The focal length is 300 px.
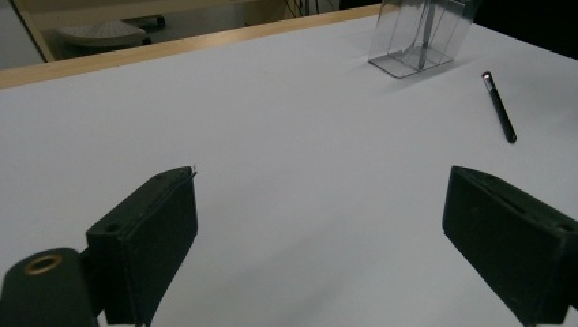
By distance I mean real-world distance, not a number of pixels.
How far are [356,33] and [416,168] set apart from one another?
30.9cm

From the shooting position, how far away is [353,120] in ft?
1.015

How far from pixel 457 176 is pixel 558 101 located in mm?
398

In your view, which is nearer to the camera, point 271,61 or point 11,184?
point 11,184

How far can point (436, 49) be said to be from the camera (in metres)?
0.384

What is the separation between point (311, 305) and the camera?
174 mm

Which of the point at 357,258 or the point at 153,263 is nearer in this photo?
the point at 153,263

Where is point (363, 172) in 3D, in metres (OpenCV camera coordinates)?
(0.064, 0.008, 0.256)

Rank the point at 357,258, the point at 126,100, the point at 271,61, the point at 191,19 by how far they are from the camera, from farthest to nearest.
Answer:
the point at 191,19, the point at 271,61, the point at 126,100, the point at 357,258

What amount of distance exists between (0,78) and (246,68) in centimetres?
29.7

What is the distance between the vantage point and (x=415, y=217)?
0.736ft

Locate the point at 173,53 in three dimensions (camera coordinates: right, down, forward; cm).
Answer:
(-16.8, -16.0, 42.8)

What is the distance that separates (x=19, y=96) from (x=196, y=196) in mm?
244

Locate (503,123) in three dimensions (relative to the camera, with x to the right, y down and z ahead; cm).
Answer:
(22.9, -4.3, 31.4)

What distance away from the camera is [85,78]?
33.7 centimetres

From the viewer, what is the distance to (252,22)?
203.4cm

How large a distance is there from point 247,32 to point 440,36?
302 millimetres

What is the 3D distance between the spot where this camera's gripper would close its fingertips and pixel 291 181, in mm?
131

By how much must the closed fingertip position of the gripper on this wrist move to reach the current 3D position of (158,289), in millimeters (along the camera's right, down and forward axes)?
(-42, 24, -40)

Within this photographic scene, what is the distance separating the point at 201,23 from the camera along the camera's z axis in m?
2.040

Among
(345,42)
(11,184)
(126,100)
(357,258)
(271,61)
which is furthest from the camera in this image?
(345,42)

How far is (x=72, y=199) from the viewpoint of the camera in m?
0.218

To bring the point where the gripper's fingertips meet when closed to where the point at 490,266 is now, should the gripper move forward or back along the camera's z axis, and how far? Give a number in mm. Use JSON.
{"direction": "back", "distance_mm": 35}

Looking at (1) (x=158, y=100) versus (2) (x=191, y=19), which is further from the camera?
(2) (x=191, y=19)

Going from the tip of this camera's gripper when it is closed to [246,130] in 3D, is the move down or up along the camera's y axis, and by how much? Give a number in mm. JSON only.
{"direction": "up", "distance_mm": 40}

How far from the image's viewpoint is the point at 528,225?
0.066 metres

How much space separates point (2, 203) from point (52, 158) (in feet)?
0.159
